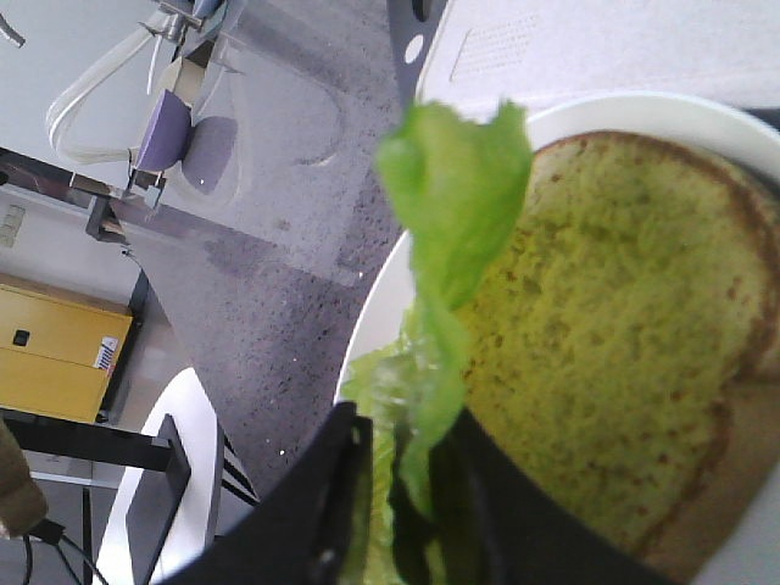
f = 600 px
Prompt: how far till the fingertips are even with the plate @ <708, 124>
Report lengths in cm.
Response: around 4.1 centimeters

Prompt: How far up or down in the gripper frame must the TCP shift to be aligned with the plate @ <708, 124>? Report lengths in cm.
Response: up: 5.5 centimeters

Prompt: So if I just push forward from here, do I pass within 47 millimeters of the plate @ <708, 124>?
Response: no

